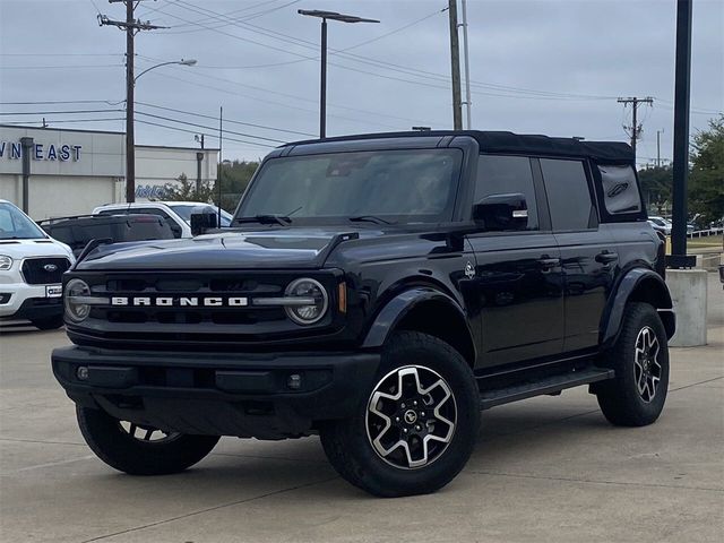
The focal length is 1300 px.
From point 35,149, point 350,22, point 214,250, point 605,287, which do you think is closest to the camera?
point 214,250

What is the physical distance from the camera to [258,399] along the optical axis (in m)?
6.27

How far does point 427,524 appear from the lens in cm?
611

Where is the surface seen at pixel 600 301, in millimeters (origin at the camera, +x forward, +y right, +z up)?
(8641, 1583, -199)

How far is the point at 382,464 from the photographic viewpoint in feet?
21.5

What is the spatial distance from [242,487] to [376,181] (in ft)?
6.80

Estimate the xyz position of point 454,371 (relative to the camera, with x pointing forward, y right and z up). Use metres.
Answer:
(6.86, 0.49, -0.53)

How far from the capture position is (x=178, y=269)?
261 inches

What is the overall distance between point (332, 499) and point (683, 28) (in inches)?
399

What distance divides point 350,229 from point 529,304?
3.95 ft

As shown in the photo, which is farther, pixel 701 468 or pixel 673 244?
pixel 673 244

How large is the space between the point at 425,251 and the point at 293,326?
1.04 m

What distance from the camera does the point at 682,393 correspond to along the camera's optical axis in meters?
10.8

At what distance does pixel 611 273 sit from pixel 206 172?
64.8 meters

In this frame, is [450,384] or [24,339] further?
[24,339]

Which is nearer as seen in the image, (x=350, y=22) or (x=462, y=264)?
(x=462, y=264)

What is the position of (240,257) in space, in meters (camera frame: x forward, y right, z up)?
(6.57, -0.61, 0.07)

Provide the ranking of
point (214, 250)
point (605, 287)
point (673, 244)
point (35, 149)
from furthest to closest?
point (35, 149) → point (673, 244) → point (605, 287) → point (214, 250)

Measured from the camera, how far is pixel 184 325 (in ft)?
21.6

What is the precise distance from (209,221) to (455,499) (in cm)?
300

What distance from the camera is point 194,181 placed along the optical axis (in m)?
69.9

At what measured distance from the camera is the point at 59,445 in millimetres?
8867

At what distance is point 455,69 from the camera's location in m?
32.9
